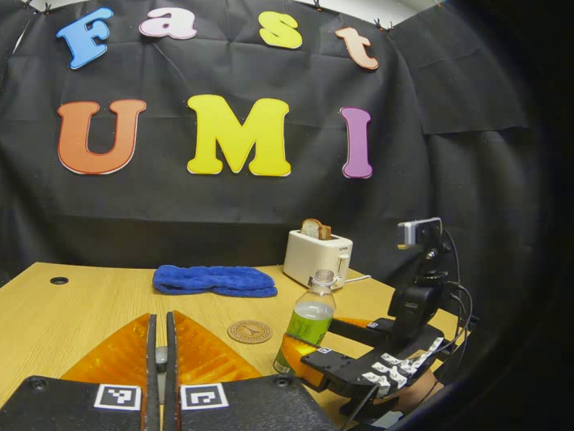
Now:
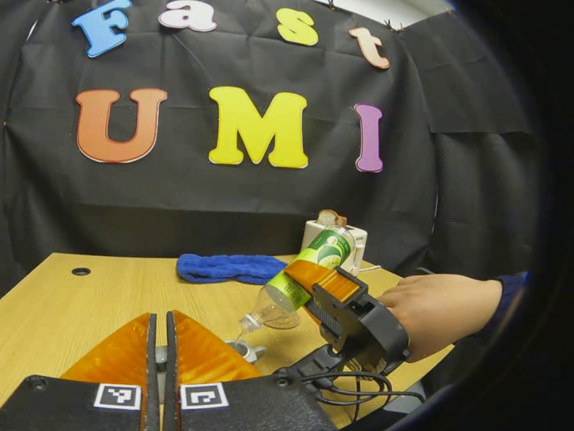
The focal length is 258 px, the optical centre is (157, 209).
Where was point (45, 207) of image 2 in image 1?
[29, 218]
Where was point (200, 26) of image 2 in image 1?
[180, 34]
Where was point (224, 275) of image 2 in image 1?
[199, 287]
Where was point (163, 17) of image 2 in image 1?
[143, 26]
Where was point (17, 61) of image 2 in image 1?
[3, 73]
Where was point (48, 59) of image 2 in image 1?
[32, 71]
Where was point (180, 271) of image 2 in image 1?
[155, 282]
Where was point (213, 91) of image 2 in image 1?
[192, 100]
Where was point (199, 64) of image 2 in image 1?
[178, 73]
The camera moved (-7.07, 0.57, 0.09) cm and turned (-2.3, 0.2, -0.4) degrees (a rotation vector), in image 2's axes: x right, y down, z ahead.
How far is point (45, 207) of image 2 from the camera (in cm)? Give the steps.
In image 1: (29, 218)
Lens distortion: too large to triangulate
Depth ~ 84.1 cm
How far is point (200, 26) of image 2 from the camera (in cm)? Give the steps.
In image 1: (180, 34)
Lens distortion: too large to triangulate
Depth ~ 74.2 cm
